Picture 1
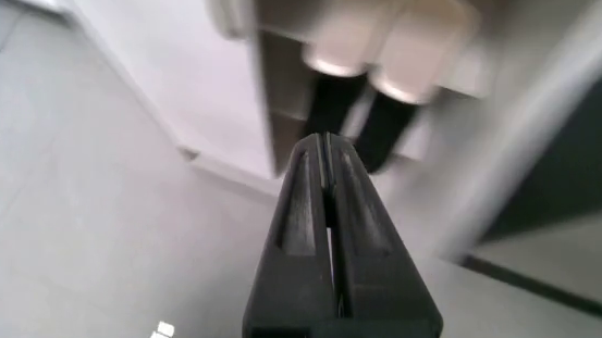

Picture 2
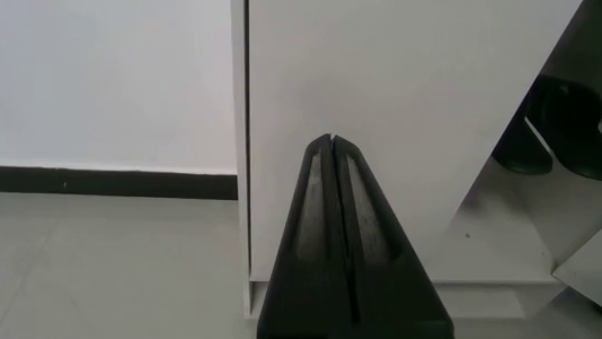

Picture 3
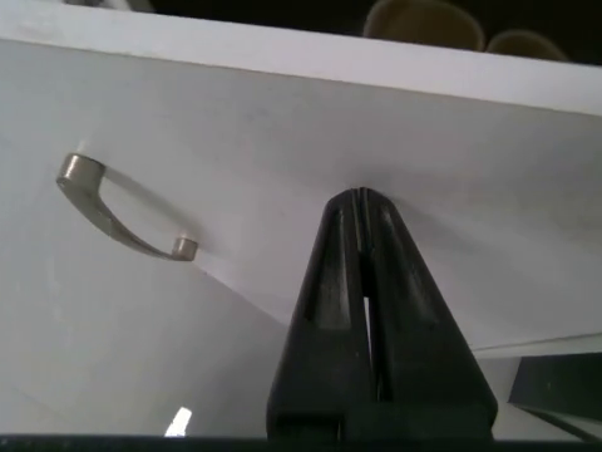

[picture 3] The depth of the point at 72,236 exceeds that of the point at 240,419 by 16.5 centimeters.
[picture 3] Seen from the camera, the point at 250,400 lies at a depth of 77.6 centimeters.
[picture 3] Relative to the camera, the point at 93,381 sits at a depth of 82.3 centimeters.
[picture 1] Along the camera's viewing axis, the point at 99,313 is 87.1 centimeters out.
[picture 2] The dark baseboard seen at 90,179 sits 70.2 centimeters from the camera.
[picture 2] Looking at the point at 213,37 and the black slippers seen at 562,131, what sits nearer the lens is the black slippers seen at 562,131.
